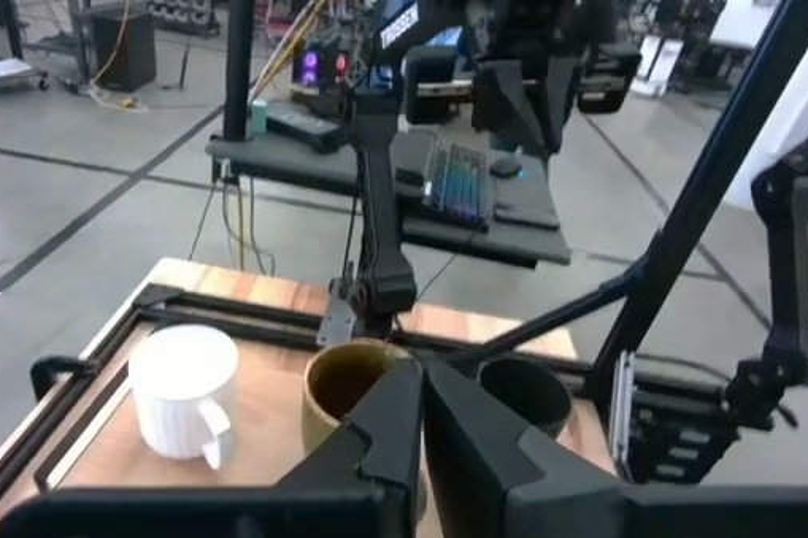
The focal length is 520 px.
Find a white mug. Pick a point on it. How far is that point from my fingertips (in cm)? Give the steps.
Where the fingertips would meet: pixel (422, 380), depth ≈ 11.0 cm
White mug: pixel (184, 362), depth ≈ 43.2 cm
Ahead = object depth − fingertip depth = 43.2 − 11.0 = 32.2 cm
Right of the fingertips ≈ -17.0 cm
Down from the fingertips ≈ 4.2 cm
Total distance = √(ahead² + right² + down²) = √(32.2² + (-17.0)² + 4.2²) = 36.7 cm
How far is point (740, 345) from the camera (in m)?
2.465
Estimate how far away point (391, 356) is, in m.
0.445
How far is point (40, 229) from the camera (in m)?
2.477
